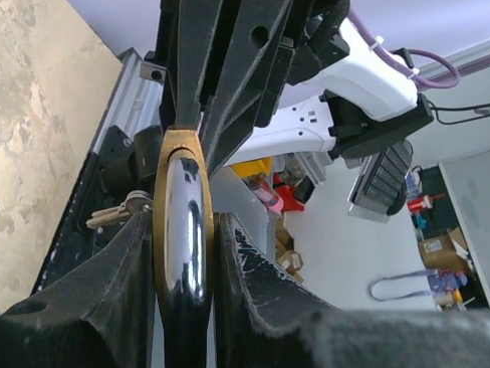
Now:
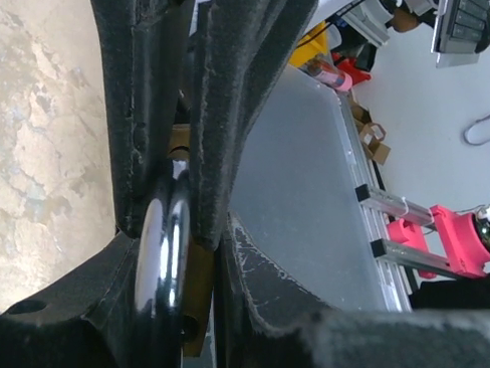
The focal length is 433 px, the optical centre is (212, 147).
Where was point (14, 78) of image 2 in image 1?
[8, 106]
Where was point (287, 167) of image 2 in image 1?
hidden
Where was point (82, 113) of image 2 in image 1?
[52, 153]
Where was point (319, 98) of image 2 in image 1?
[252, 210]
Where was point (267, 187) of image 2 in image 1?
hidden
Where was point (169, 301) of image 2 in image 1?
moved
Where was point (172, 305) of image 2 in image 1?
moved
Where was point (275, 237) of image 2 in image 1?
hidden
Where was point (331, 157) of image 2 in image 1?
hidden
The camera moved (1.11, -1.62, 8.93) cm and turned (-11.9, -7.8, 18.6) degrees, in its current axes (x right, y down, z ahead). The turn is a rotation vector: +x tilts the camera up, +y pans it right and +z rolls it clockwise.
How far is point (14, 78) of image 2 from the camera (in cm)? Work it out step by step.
Match in image 1: (8, 106)
Lens distortion: small
With the camera's turn undone = (8, 106) rotated by (11.9, 7.8, -18.6) degrees = (55, 76)
Parallax in x = 55 - 14 = 41 px
Pixels from centre = 55 - 212 = -157 px
Depth = (focal length * move right - pixels from centre * move ahead) / parallax = (433 * 1.11 - (-157) * 8.93) / 41 = (480.63 - (-1402.01)) / 41 = 1882.64 / 41 = 45.9 cm
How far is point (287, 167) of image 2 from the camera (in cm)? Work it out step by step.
Match in image 1: hidden, so can't triangulate
Depth by eye ~ 73.5 cm
